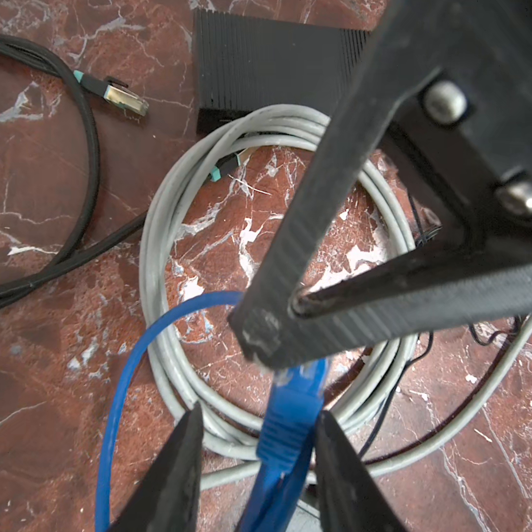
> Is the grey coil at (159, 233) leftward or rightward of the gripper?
left
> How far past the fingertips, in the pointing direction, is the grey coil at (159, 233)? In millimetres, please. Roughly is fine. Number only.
102
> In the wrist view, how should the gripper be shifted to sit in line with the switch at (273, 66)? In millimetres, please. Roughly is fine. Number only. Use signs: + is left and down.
[-13, -87]
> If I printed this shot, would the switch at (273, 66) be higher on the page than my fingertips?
yes
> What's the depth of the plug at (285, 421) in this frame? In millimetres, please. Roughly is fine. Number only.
88
